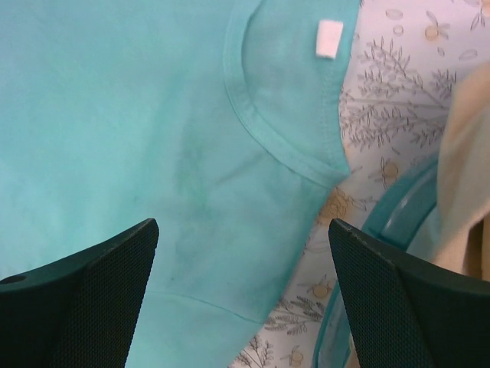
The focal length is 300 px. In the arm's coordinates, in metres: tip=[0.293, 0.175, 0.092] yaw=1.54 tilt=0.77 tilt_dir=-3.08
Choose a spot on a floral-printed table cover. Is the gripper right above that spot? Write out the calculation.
Floral-printed table cover: pixel (416, 46)
Where the gripper would land: (254, 201)
Error right in the picture ≈ 0.113 m
Error up in the picture ≈ 0.111 m
Picture right, in the arm's axes = (cos(yaw), sin(yaw)) = (cos(1.54), sin(1.54)) = (0.031, 1.000)
Picture up, in the arm's axes = (-sin(yaw), cos(yaw)) = (-1.000, 0.031)
Move = error right × picture right + error up × picture up = 0.113 × (0.031, 1.000) + 0.111 × (-1.000, 0.031) = (-0.107, 0.116) m
Target = tip + move = (0.293, 0.175) + (-0.107, 0.116) = (0.186, 0.291) m
Distance to move = √((-0.107)² + 0.116²) = 0.158 m
Lined up (within 0.02 m)? 0.158 ≥ 0.02, so no
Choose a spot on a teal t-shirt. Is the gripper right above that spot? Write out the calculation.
Teal t-shirt: pixel (186, 114)
Where the gripper would land: (254, 201)
Error right in the picture ≈ -0.051 m
Error up in the picture ≈ 0.065 m
Picture right, in the arm's axes = (cos(yaw), sin(yaw)) = (cos(1.54), sin(1.54)) = (0.031, 1.000)
Picture up, in the arm's axes = (-sin(yaw), cos(yaw)) = (-1.000, 0.031)
Move = error right × picture right + error up × picture up = -0.051 × (0.031, 1.000) + 0.065 × (-1.000, 0.031) = (-0.067, -0.049) m
Target = tip + move = (0.293, 0.175) + (-0.067, -0.049) = (0.226, 0.126) m
Distance to move = √((-0.067)² + (-0.049)²) = 0.083 m
Lined up (within 0.02 m)? 0.083 ≥ 0.02, so no
